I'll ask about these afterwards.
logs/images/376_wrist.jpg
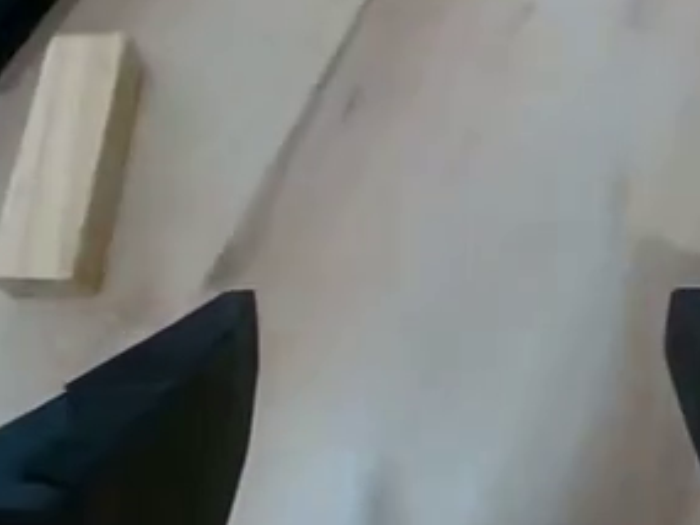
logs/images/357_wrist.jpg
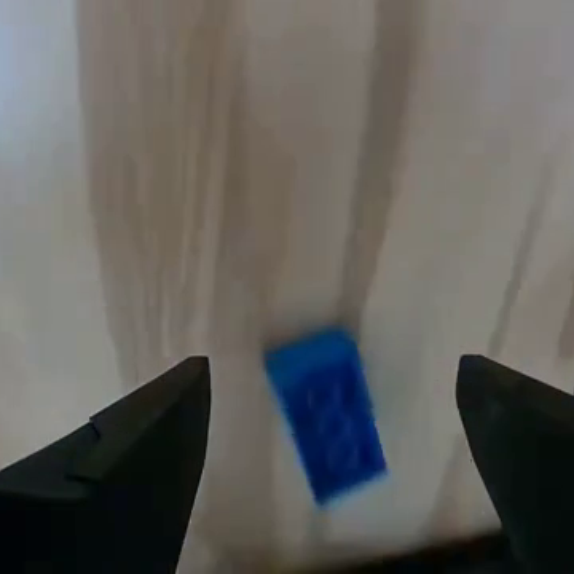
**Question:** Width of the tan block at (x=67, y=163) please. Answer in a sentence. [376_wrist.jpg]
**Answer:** In reality, the tan block at (x=67, y=163) is 0.029 m wide.

